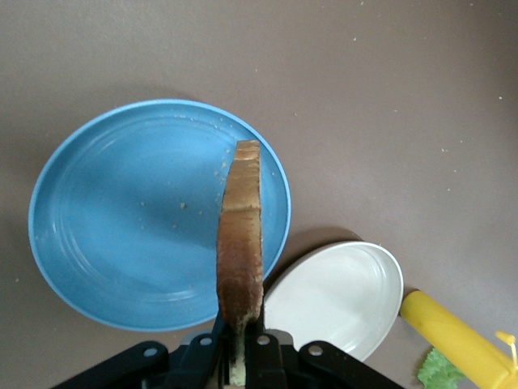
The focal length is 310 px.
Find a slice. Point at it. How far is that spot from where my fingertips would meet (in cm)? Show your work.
Where the fingertips would meet: pixel (241, 316), depth ≈ 16.4 cm
Slice: pixel (242, 242), depth ≈ 11.6 cm
Forward = object depth − fingertip depth = 11.6 − 16.4 = -4.8 cm
Right of the fingertips ≈ 0.3 cm
Down from the fingertips ≈ -4.6 cm
Distance = √(forward² + right² + down²) = √((-4.8)² + 0.3² + (-4.6)²) = 6.7 cm
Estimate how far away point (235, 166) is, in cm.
16.1
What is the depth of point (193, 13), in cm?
22.7
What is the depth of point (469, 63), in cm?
33.3
